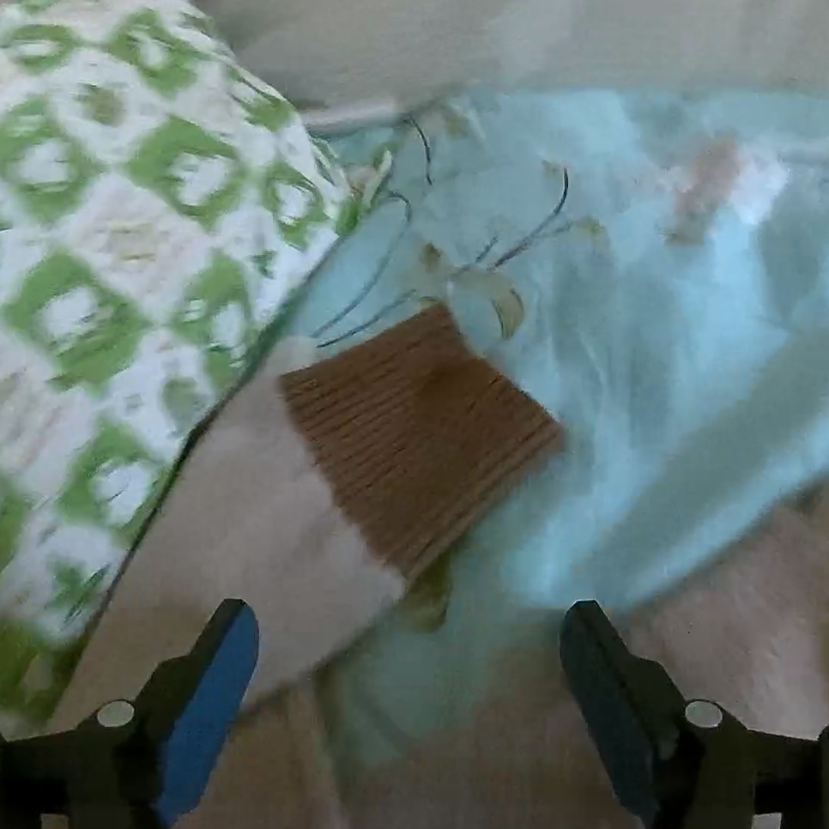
- How much is the width of the darker brown ribbed cuff, in m?
= 0.062
- depth from camera for the light blue flowered bedspread near 756,293
(Unit: m)
= 0.147
